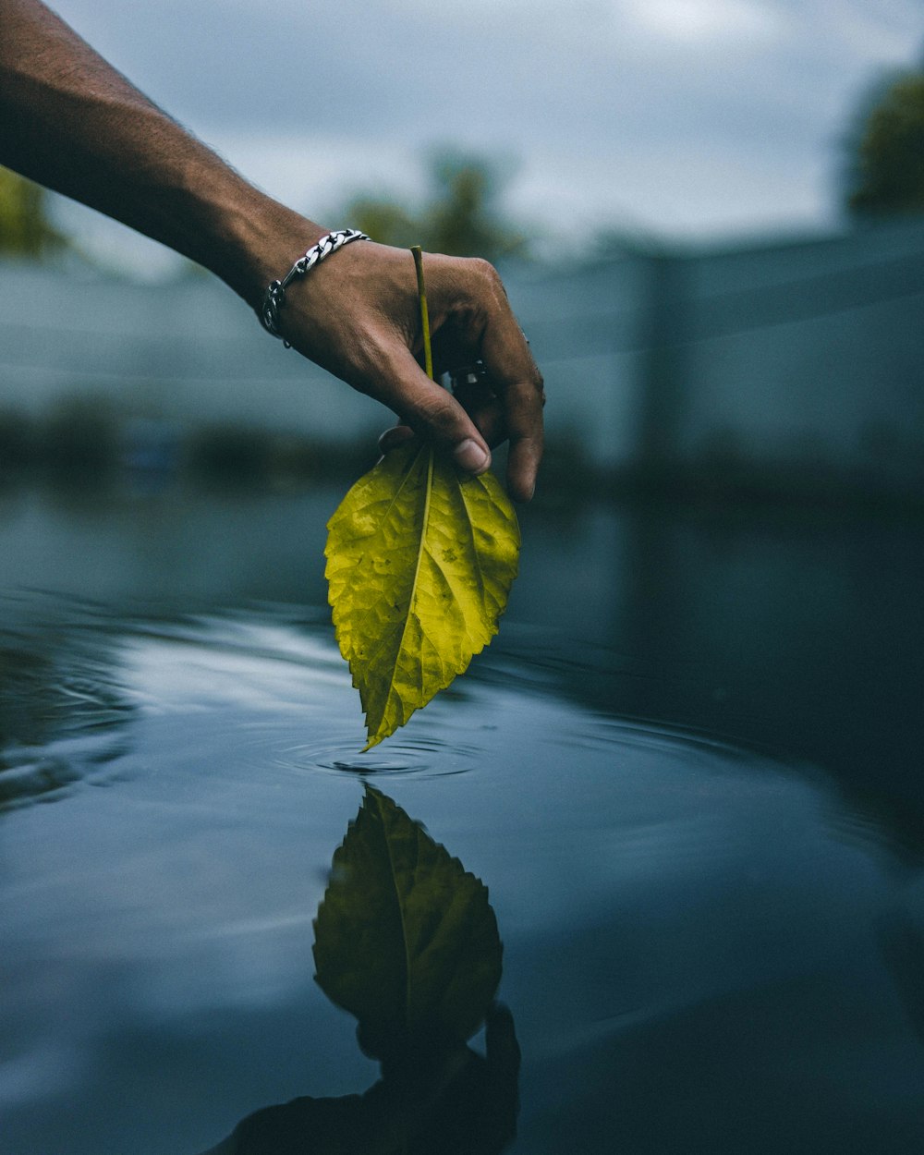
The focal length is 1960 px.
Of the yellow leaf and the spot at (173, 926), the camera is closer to the spot at (173, 926).
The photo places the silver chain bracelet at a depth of 92.7 cm.
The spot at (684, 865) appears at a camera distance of 83.9 cm.
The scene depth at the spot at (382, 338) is 91.8 cm.
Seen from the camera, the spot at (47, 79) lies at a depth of 96.2 cm.
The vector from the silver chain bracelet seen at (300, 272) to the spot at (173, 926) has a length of 32.6 cm.
